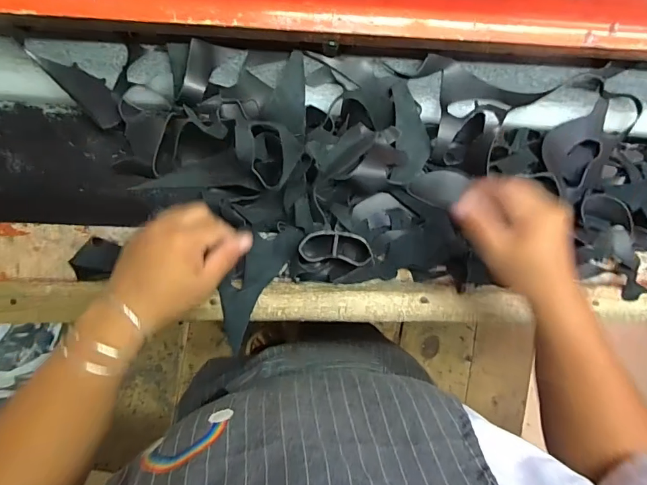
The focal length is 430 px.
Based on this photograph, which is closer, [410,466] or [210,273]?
[410,466]

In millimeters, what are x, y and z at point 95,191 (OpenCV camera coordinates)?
(-258, -57, 487)

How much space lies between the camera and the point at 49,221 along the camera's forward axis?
47.3 cm

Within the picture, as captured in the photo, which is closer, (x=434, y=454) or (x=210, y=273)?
(x=434, y=454)

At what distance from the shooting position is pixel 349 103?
48.4 cm

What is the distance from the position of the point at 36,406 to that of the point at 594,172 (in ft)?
1.991

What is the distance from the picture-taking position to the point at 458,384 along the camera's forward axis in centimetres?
139.3

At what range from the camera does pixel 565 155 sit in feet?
1.675

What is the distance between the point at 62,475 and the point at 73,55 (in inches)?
15.98

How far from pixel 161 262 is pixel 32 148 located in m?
0.268

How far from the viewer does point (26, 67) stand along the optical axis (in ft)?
1.492

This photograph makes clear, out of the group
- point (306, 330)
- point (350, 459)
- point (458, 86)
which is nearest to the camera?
point (350, 459)

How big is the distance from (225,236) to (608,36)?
454 millimetres

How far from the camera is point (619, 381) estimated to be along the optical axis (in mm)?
367

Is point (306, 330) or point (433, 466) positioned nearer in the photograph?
point (433, 466)

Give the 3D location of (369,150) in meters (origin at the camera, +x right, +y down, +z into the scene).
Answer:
(0.049, -0.097, 0.453)

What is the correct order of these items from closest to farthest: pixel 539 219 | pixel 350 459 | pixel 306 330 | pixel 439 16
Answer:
pixel 350 459 < pixel 539 219 < pixel 439 16 < pixel 306 330

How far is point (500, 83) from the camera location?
19.85 inches

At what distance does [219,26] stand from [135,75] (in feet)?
0.352

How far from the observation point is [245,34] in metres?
0.444

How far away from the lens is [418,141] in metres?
0.481

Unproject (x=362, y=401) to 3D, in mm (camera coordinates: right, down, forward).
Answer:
(28, 113, 305)

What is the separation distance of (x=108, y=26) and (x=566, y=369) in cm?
54.2
